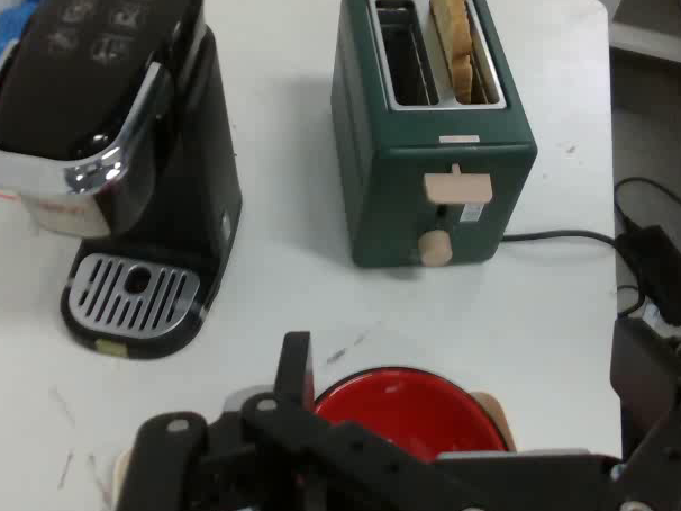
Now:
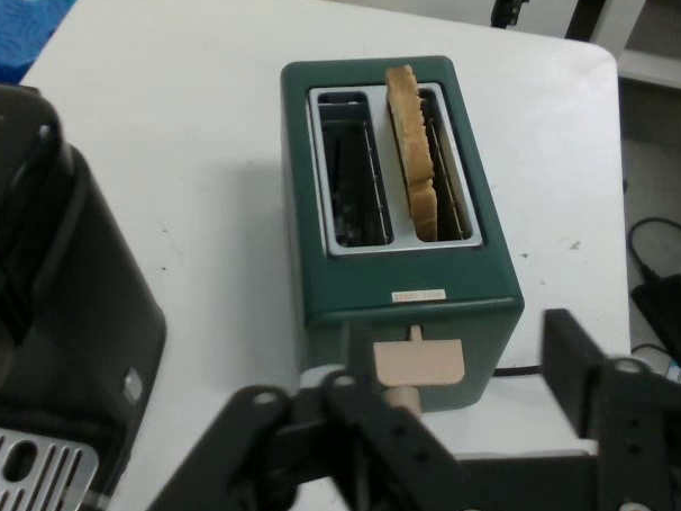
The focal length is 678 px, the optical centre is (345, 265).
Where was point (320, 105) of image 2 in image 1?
[377, 7]
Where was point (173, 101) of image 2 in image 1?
[234, 27]
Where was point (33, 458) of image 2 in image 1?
[147, 279]
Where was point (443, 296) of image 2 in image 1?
[477, 140]
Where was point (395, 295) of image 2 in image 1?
[441, 138]
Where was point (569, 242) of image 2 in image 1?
[566, 147]
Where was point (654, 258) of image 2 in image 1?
[636, 212]
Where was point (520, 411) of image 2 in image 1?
[526, 266]
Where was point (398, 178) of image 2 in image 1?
[440, 60]
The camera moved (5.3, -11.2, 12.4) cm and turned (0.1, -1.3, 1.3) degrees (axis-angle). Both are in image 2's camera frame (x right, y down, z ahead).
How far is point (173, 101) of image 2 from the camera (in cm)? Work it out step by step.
Match in image 1: (234, 27)
Lens distortion: small
With the camera's turn undone = (234, 27) rotated by (-0.1, 1.3, -1.3) degrees = (244, 32)
Parallax in x = 244 - 173 = 71 px
Pixels from centre = 244 - 345 = -101 px
Depth = (focal length * move right - pixels from centre * move ahead) / parallax = (678 * 5.3 - (-101) * 12.4) / 71 = (3593.4 - (-1252.4)) / 71 = 4845.8 / 71 = 68.3 cm
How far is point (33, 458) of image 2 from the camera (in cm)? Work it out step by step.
Match in image 1: (147, 279)
Lens distortion: small
With the camera's turn undone = (147, 279) rotated by (-0.1, 1.3, -1.3) degrees = (164, 284)
Parallax in y = 284 - 458 = -174 px
Pixels from centre = 284 - 265 = 19 px
Depth = (focal length * move down - pixels from centre * move ahead) / parallax = (678 * (-11.2) - 19 * 12.4) / (-174) = (-7593.6 - 235.6) / (-174) = -7829.2 / (-174) = 45.0 cm
